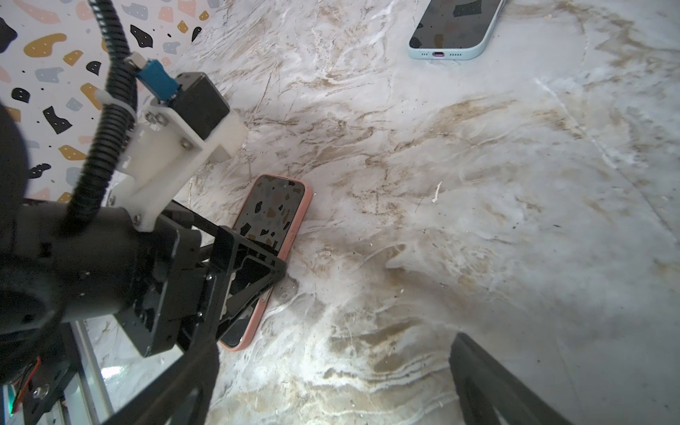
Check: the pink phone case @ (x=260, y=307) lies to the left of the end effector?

Yes.

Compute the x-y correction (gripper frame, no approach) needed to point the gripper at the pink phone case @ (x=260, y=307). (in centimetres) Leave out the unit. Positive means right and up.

(-6.1, -7.2)

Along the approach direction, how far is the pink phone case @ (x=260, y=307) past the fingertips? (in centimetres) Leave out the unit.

8.5

